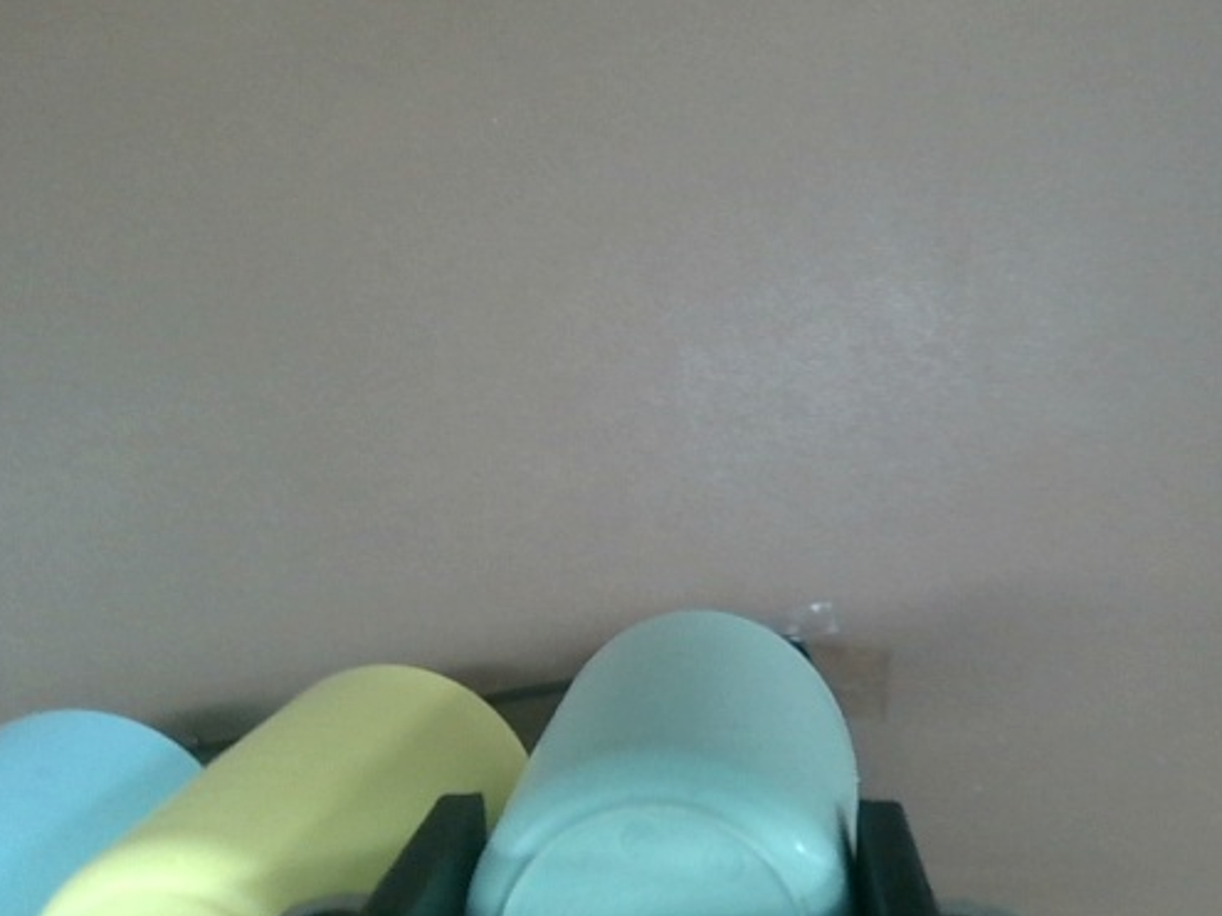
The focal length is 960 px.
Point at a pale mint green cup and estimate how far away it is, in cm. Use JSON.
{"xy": [660, 887], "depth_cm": 12.8}
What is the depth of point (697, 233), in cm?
31.2
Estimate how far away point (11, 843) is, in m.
0.187
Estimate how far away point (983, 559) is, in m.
0.312
